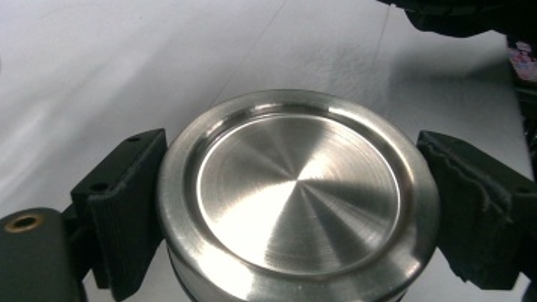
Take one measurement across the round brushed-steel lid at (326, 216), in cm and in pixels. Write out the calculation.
Real size ≈ 6.9 cm
Endpoints: (162, 216), (438, 216)
Size in the image = 438 - 162 = 276 px
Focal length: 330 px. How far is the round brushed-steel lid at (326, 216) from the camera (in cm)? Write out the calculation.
Distance = focal length × real size / size in the image = 330 × 6.9 / 276 = 8.2 cm
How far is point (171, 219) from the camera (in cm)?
7.9
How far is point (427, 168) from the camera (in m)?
0.092
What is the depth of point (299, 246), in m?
0.078
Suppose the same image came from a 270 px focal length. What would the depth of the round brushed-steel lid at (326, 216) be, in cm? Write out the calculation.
Distance = focal length × real size / size in the image = 270 × 6.9 / 276 = 6.8 cm
